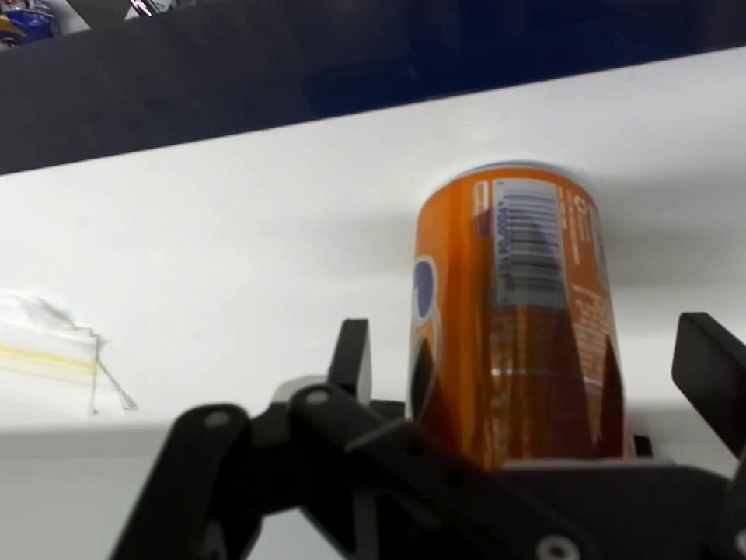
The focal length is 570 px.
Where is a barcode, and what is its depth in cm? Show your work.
Position in the image: (529, 263)
Opposite edges: (494, 245), (561, 243)
Apparent span = sqrt((561 - 494)^2 + (245 - 243)^2) = 67 px
True span: about 1.8 cm
Distance = focal length * true span / apparent span = 570 * 1.8 / 67 = 15.3 cm
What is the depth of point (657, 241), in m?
0.19
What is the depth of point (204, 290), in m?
0.23
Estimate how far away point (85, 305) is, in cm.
24.9
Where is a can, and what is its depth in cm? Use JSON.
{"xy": [515, 399], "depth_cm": 12.9}
